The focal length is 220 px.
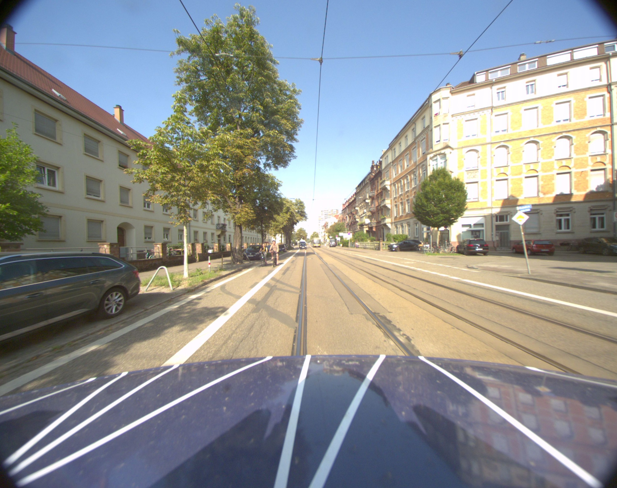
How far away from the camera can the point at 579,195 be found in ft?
75.3

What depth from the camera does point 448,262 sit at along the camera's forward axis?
53.8ft

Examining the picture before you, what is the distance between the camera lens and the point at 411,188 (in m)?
34.9

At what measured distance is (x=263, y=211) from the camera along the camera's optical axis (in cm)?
2601

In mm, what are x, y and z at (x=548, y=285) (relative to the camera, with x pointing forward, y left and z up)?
(7571, -8303, -1426)

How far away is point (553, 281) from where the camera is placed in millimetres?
8104

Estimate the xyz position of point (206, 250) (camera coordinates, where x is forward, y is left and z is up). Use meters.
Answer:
(21.07, 9.77, -0.69)

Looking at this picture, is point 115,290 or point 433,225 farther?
point 433,225

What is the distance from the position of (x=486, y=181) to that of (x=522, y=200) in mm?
4205

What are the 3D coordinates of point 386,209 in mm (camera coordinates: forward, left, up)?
(46002, -16354, 7306)

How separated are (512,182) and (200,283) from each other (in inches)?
1301

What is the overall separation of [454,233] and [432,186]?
8208 mm

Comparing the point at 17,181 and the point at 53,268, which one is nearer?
the point at 53,268

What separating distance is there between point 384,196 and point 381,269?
3802cm

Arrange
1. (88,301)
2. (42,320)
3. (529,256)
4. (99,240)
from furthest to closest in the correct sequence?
(529,256) > (99,240) > (88,301) > (42,320)

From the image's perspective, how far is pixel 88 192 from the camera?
612 inches

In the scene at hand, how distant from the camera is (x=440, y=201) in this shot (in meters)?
23.3

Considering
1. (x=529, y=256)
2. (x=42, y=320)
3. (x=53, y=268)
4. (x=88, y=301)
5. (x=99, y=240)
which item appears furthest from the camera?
(x=529, y=256)

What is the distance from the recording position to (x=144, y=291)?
24.3 ft

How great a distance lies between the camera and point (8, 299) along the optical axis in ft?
10.9

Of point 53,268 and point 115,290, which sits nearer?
point 53,268

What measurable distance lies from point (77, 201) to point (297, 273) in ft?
51.2

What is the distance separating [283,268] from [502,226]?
27082 millimetres
